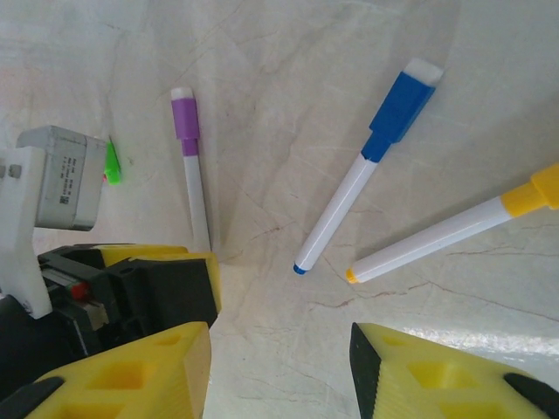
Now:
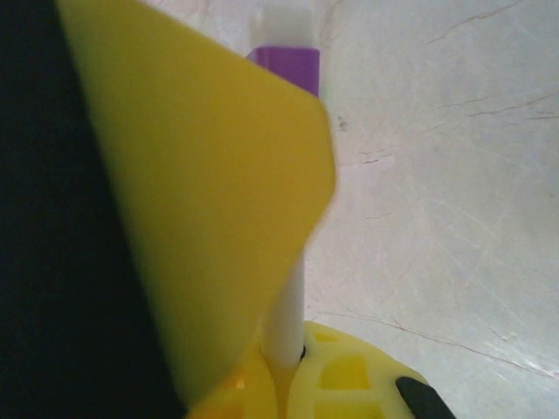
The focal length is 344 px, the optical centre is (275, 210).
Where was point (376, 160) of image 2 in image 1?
[151, 176]
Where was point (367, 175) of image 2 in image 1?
[150, 187]
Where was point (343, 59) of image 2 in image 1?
[120, 123]
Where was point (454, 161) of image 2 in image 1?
[179, 163]
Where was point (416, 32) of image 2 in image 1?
[145, 102]
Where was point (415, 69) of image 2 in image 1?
[151, 121]
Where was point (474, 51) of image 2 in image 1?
[167, 107]
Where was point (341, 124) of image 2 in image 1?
[130, 161]
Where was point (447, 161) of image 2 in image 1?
[176, 164]
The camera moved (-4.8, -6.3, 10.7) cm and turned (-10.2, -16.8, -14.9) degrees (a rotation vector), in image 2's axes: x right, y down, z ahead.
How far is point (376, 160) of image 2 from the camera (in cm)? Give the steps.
Same point in image 1: (151, 176)
Lens distortion: small
Corrected for the turn = (151, 176) rotated by (10.2, 16.8, 14.9) degrees = (274, 98)
Disparity in x = 274 − 376 = -102 px
Pixels from centre = 274 − 275 = -1 px
Depth = (focal length × move right − pixels from centre × move ahead) / disparity = (344 × (-4.8) − (-1) × 10.7) / (-102) = (-1651.2 − (-10.7)) / (-102) = -1640.5 / (-102) = 16.1 cm
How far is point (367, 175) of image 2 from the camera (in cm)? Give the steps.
Same point in image 1: (150, 187)
Lens distortion: small
Corrected for the turn = (150, 187) rotated by (10.2, 16.8, 14.9) degrees = (270, 109)
Disparity in x = 270 − 367 = -97 px
Pixels from centre = 270 − 275 = -5 px
Depth = (focal length × move right − pixels from centre × move ahead) / disparity = (344 × (-4.8) − (-5) × 10.7) / (-97) = (-1651.2 − (-53.5)) / (-97) = -1597.7 / (-97) = 16.5 cm
